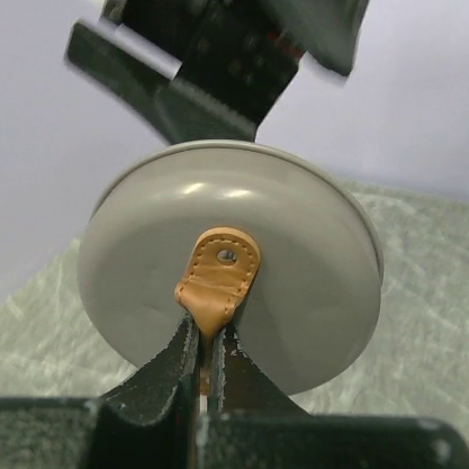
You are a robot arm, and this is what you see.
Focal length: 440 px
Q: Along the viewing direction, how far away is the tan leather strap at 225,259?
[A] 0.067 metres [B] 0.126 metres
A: B
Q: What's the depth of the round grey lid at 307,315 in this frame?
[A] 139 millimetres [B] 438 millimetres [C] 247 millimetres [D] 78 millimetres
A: A
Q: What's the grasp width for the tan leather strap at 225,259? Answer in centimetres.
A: 1.8 centimetres
